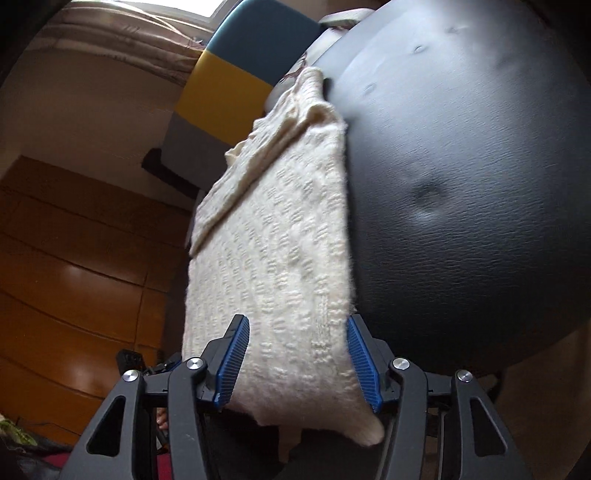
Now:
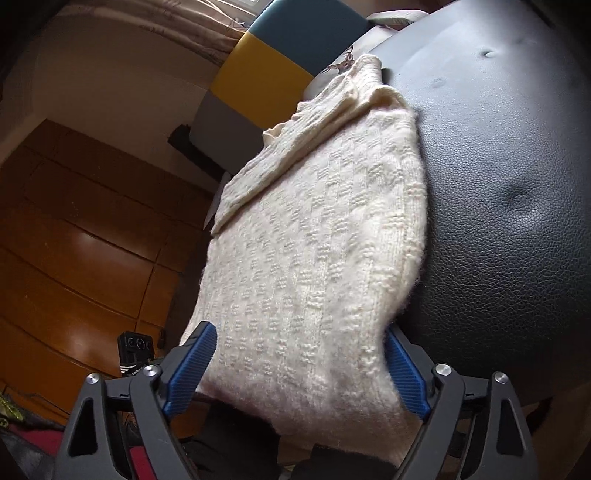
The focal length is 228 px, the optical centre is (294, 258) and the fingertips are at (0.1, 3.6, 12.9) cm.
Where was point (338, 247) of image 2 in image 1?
[281, 259]
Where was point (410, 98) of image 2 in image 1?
[344, 109]
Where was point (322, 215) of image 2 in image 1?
[270, 232]
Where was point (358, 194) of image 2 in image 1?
[295, 211]
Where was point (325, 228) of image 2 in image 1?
[273, 244]
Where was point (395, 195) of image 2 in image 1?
[321, 210]
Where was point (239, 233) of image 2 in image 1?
[212, 252]
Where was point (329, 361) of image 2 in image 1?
[284, 354]
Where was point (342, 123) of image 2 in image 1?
[286, 142]
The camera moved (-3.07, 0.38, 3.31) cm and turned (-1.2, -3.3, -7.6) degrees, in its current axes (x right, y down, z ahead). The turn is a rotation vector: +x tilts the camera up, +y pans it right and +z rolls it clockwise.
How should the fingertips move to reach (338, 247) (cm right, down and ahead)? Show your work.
Match in image 1: (281, 259)
Lens distortion: small
Without the rotation = (281, 259) rotated by (1.2, 3.3, 7.6) degrees = (294, 253)
Shift in x = 294 - 338 = -44 px
Pixels from centre = 294 - 294 = 0 px
Depth = (focal length * move right - pixels from centre * move ahead) / shift = (228 * (-3.07) - 0 * 3.31) / (-44) = (-699.96 - 0) / (-44) = -699.96 / (-44) = 15.9 cm
Right of the camera = (x - centre x) * depth / focal length = (338 - 294) * 15.9 / 228 = 3.1 cm
Down from the camera = (y - centre y) * depth / focal length = (247 - 258) * 15.9 / 228 = -0.8 cm
Offset = (right, down, depth) - fingertips = (3.1, -0.8, 15.9) - (0.1, 3.6, 12.9) = (3.0, -4.4, 3.0) cm
Is that point where the fingertips would close? no
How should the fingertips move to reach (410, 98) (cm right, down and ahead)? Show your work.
Match in image 1: (344, 109)
Lens distortion: too large to triangulate
Estimated depth: about 16.2 cm
Right of the camera: about 11.6 cm
Down from the camera: about -15.9 cm
Offset = (right, down, depth) - fingertips = (11.6, -15.9, 16.2) - (0.1, 3.6, 12.9) = (11.5, -19.5, 3.3) cm
Is that point where the fingertips would close? no
